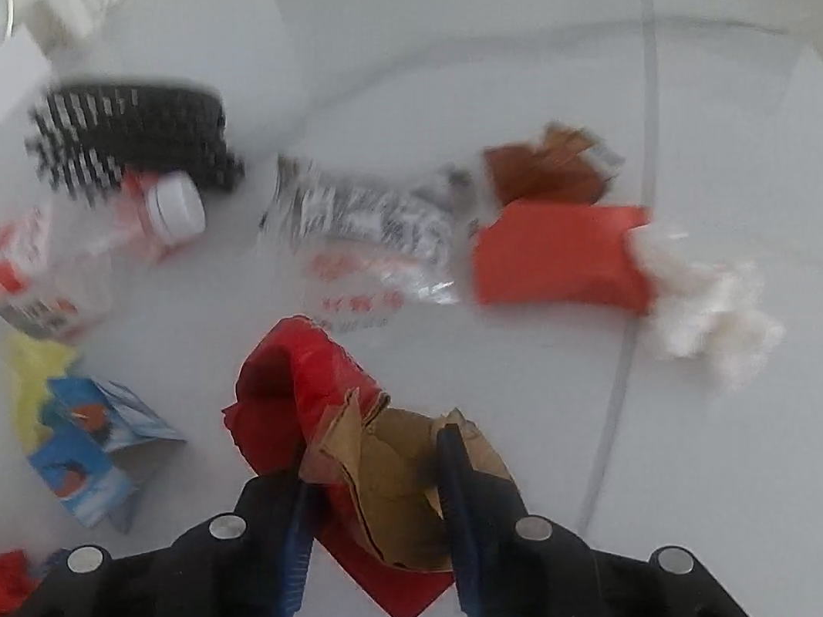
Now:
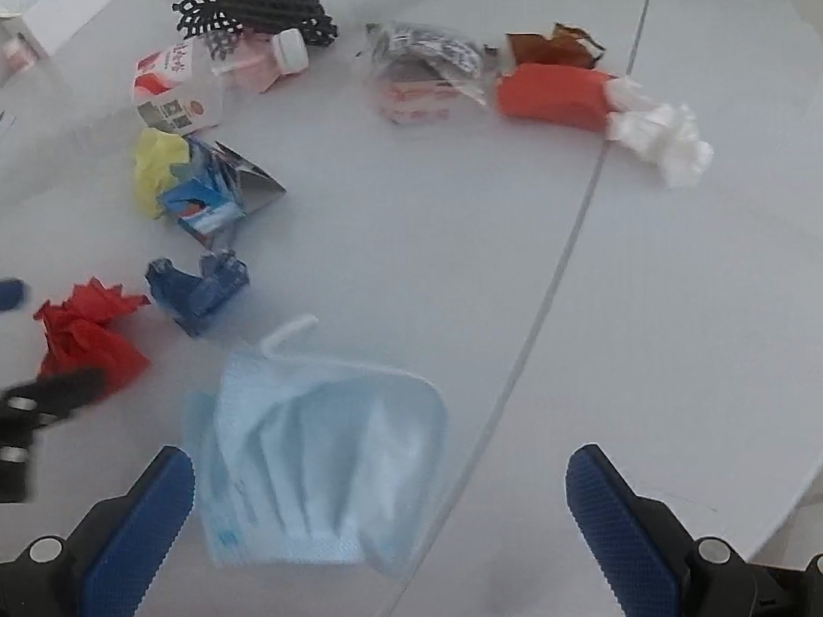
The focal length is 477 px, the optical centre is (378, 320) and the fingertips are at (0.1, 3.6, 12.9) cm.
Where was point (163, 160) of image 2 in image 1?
[41, 377]
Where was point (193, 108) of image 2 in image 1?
[62, 306]
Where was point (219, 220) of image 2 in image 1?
[103, 503]
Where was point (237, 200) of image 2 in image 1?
[125, 463]
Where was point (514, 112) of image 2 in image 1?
[498, 300]
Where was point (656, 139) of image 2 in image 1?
[710, 333]
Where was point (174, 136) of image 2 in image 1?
[50, 342]
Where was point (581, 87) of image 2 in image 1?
[595, 249]
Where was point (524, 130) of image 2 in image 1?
[515, 322]
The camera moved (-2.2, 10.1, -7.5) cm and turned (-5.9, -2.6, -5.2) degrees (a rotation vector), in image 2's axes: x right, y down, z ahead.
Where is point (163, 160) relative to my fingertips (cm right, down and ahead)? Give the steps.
Same point in image 1: (41, 377)
Lens distortion: too large to triangulate
Estimated depth: about 27.4 cm
Right of the camera: about -13.9 cm
Down from the camera: about -10.3 cm
From the fingertips = (right, down, depth) - fingertips = (-13.9, -10.3, 27.4) - (0.1, 3.6, 12.9) = (-14.0, -13.9, 14.5) cm
Would closing now pinch that exact spot? no
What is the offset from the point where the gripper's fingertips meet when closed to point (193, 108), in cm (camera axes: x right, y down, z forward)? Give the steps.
Same point in image 1: (62, 306)
Lens distortion: too large to triangulate
Estimated depth: about 28.3 cm
Right of the camera: about -12.6 cm
Down from the camera: about -14.4 cm
From the fingertips = (right, down, depth) - fingertips = (-12.6, -14.4, 28.3) - (0.1, 3.6, 12.9) = (-12.7, -18.0, 15.4) cm
Would closing now pinch that exact spot? no
